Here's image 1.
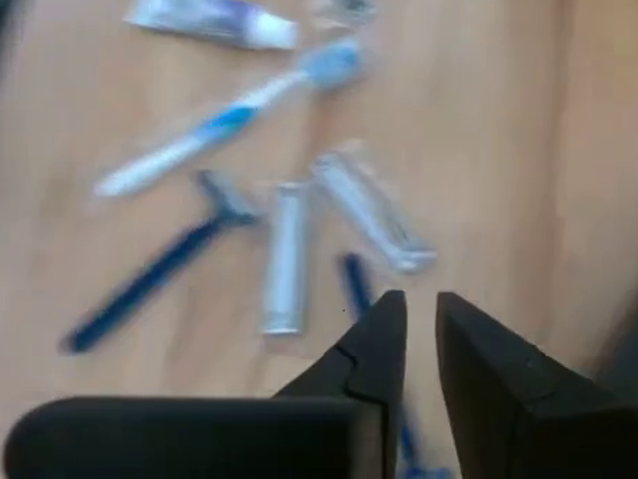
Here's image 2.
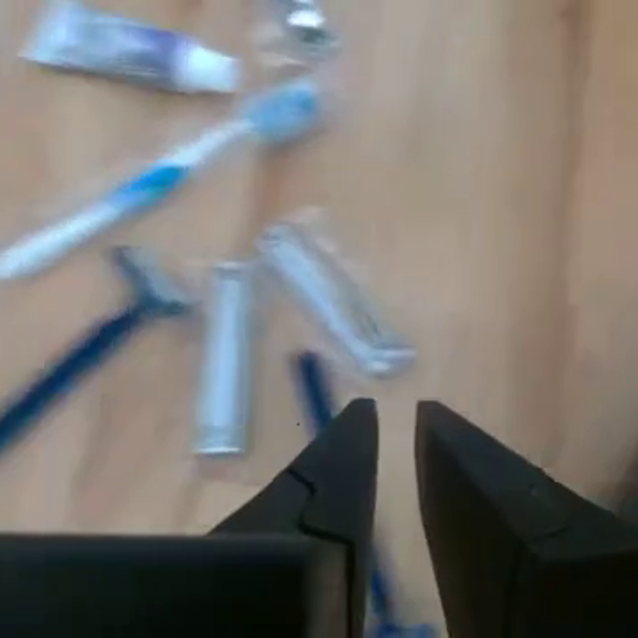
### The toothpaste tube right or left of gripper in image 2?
left

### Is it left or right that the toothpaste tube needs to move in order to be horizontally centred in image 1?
right

